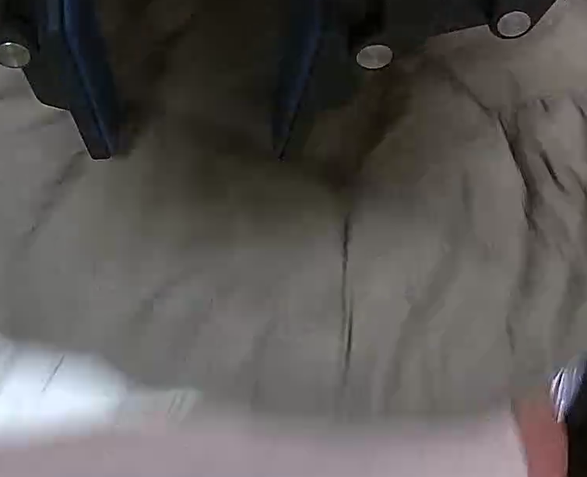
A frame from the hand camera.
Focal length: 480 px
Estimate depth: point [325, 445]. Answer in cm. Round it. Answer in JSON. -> {"result_cm": 31}
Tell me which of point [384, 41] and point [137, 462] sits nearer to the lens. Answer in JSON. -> {"result": "point [384, 41]"}
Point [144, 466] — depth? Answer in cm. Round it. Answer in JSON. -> {"result_cm": 28}
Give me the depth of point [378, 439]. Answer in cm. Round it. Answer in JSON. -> {"result_cm": 32}
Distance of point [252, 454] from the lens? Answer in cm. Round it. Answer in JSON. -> {"result_cm": 30}
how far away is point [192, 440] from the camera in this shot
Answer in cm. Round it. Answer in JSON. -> {"result_cm": 29}
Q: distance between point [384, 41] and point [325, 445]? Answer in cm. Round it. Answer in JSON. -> {"result_cm": 29}
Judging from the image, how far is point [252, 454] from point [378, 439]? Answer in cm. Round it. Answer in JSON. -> {"result_cm": 9}
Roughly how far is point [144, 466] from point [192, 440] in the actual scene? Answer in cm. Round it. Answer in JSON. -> {"result_cm": 4}
